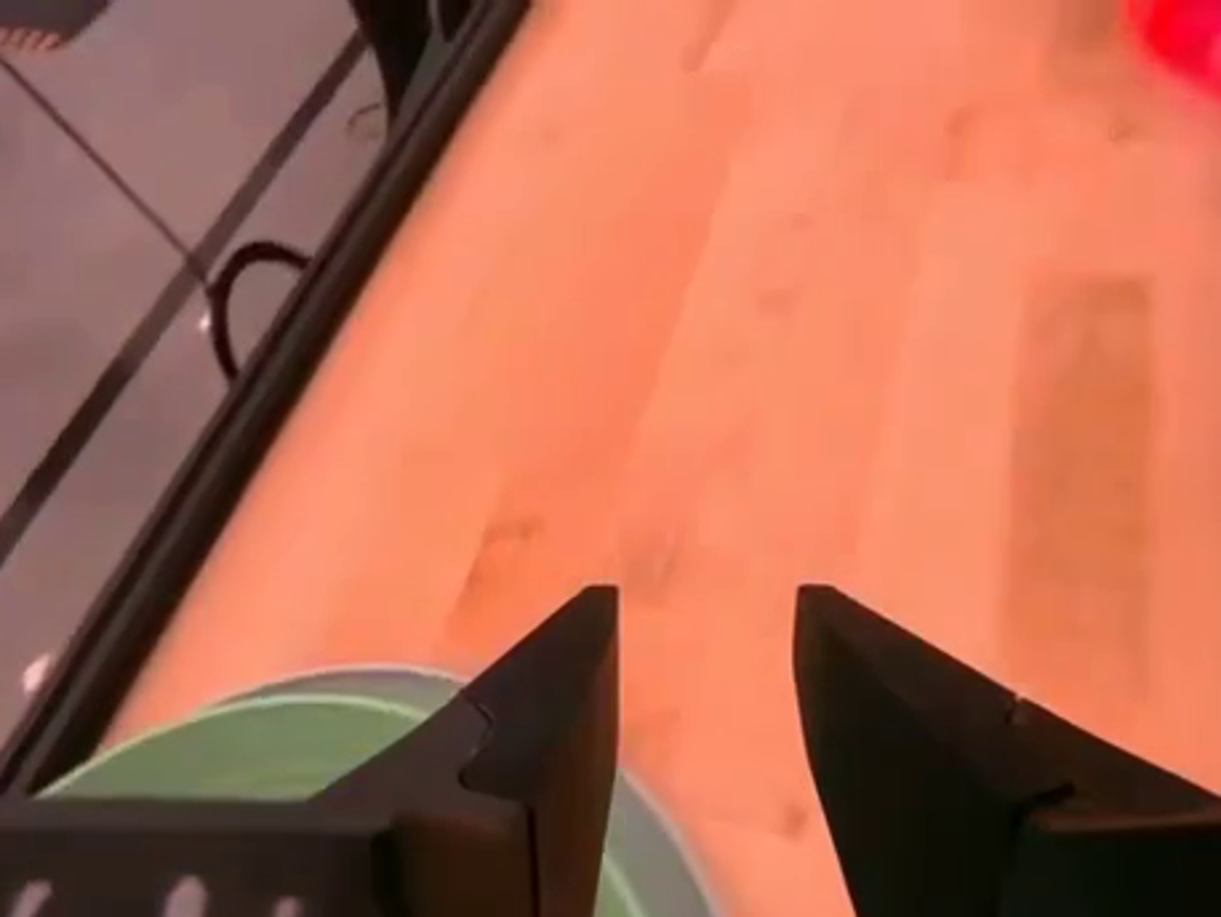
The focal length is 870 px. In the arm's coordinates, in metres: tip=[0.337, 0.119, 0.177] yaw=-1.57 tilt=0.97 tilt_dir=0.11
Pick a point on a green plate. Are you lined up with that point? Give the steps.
Green plate: pixel (270, 745)
Spot straight below the gripper: (758, 902)
Error right in the image ≈ -0.146 m
Error up in the image ≈ 0.042 m
Image right, in the arm's axes = (cos(yaw), sin(yaw)) = (cos(-1.57), sin(-1.57)) = (0.001, -1.000)
Image up, in the arm's axes = (-sin(yaw), cos(yaw)) = (1.000, 0.001)
Move = error right × image right + error up × image up = -0.146 × (0.001, -1.000) + 0.042 × (1.000, 0.001) = (0.042, 0.146) m
New position = tip + move = (0.337, 0.119) + (0.042, 0.146) = (0.379, 0.265) m
Distance to move = √(0.042² + 0.146²) = 0.152 m
Lined up (within 0.02 m)? 0.152 ≥ 0.02, so no
